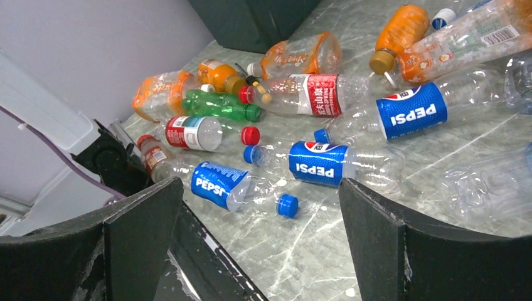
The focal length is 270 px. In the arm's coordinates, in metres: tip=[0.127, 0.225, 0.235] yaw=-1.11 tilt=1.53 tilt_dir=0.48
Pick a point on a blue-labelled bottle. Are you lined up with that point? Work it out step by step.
Blue-labelled bottle: at (460, 94)
Going straight down, the gripper lands at: (344, 275)
Gap right in the image ≈ 0.184 m
Gap up in the image ≈ 0.183 m
Image right, in the arm's axes = (cos(yaw), sin(yaw)) = (cos(-1.11), sin(-1.11)) = (0.445, -0.896)
Image up, in the arm's axes = (-sin(yaw), cos(yaw)) = (0.896, 0.445)
Move = gap right × image right + gap up × image up = 0.184 × (0.445, -0.896) + 0.183 × (0.896, 0.445) = (0.246, -0.083) m
Target = tip + move = (0.127, 0.225) + (0.246, -0.083) = (0.373, 0.142) m
Length of the move = √(0.246² + (-0.083)²) = 0.260 m
Lined up (within 0.02 m)? 0.260 ≥ 0.02, so no
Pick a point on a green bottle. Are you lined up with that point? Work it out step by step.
Green bottle: at (202, 103)
Going straight down, the gripper lands at: (344, 275)
Gap right in the image ≈ -0.211 m
Gap up in the image ≈ 0.313 m
Image right, in the arm's axes = (cos(yaw), sin(yaw)) = (cos(-1.11), sin(-1.11)) = (0.445, -0.896)
Image up, in the arm's axes = (-sin(yaw), cos(yaw)) = (0.896, 0.445)
Move = gap right × image right + gap up × image up = -0.211 × (0.445, -0.896) + 0.313 × (0.896, 0.445) = (0.187, 0.328) m
Target = tip + move = (0.127, 0.225) + (0.187, 0.328) = (0.314, 0.553) m
Length of the move = √(0.187² + 0.328²) = 0.378 m
Lined up (within 0.02 m)? 0.378 ≥ 0.02, so no
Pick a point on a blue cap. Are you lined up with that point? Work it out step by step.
Blue cap: at (288, 202)
Going straight down, the gripper lands at: (344, 275)
Gap right in the image ≈ -0.053 m
Gap up in the image ≈ 0.089 m
Image right, in the arm's axes = (cos(yaw), sin(yaw)) = (cos(-1.11), sin(-1.11)) = (0.445, -0.896)
Image up, in the arm's axes = (-sin(yaw), cos(yaw)) = (0.896, 0.445)
Move = gap right × image right + gap up × image up = -0.053 × (0.445, -0.896) + 0.089 × (0.896, 0.445) = (0.056, 0.087) m
Target = tip + move = (0.127, 0.225) + (0.056, 0.087) = (0.183, 0.312) m
Length of the move = √(0.056² + 0.087²) = 0.103 m
Lined up (within 0.02 m)? 0.103 ≥ 0.02, so no
